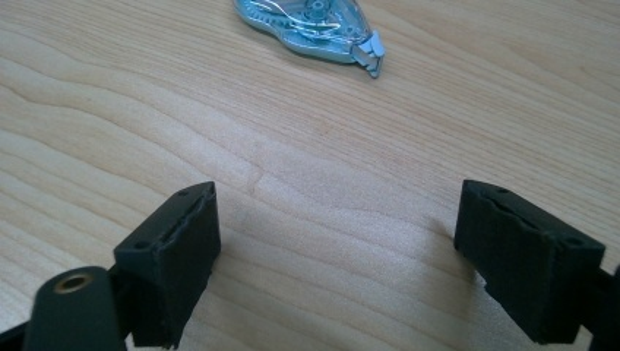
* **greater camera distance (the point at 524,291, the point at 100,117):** The point at 100,117
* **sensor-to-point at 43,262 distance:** 4.0 in
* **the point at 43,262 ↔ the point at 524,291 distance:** 5.3 in
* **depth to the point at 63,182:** 4.5 in
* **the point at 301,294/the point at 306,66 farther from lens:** The point at 306,66
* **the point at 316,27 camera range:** 5.6 in
